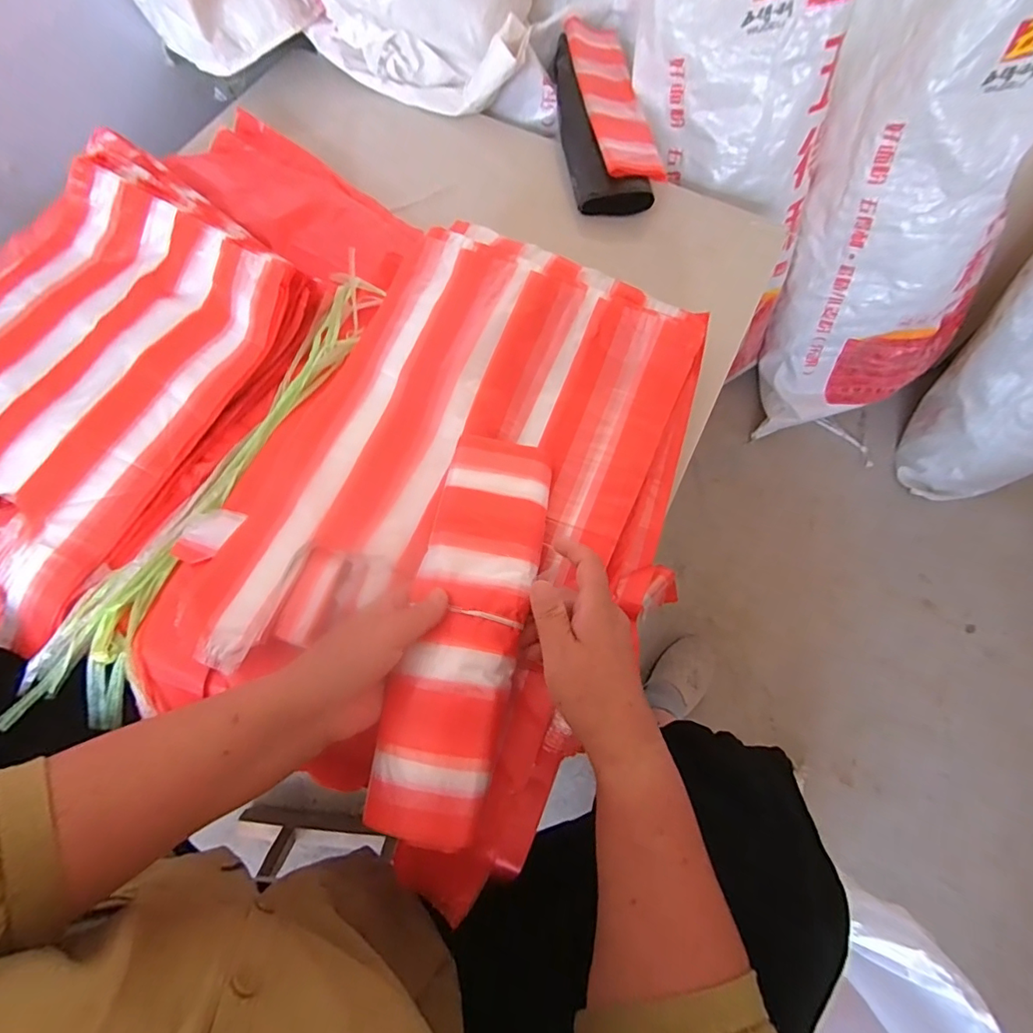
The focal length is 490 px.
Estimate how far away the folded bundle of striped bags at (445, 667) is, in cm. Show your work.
Edge pixels: (506, 441), (413, 843)
Real span ≈ 32.3 cm
Span in the image = √((506 - 413)² + (843 - 441)²) = 413 px
Distance from the camera = focal length × real span / span in the image = 490 × 32.3 / 413 = 38.3 cm
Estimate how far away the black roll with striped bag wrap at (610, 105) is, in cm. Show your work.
Edge pixels: (576, 17), (628, 216)
Real span ≈ 28.1 cm
Span in the image = √((628 - 576)² + (216 - 17)²) = 206 px
Distance from the camera = focal length × real span / span in the image = 490 × 28.1 / 206 = 66.8 cm
